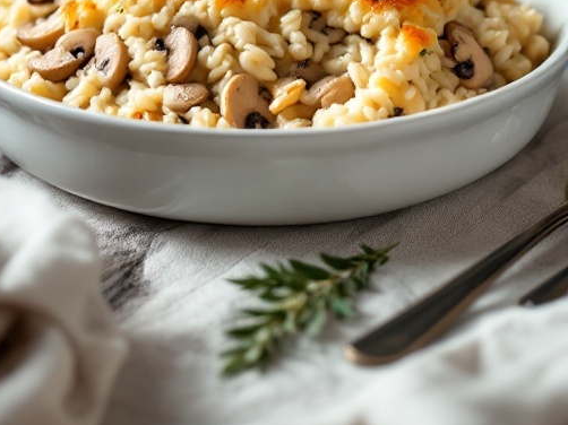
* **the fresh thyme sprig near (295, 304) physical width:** 3.0 cm
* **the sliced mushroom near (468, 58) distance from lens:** 77.3 cm
